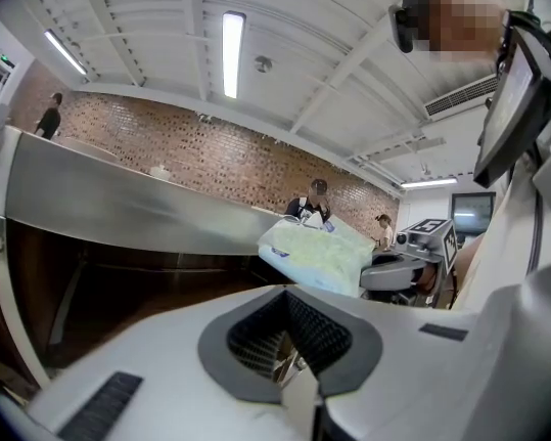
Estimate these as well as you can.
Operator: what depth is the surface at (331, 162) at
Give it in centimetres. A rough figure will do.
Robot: 278
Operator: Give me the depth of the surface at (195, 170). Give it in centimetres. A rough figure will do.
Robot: 217
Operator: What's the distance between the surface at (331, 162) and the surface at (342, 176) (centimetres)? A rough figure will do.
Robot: 38
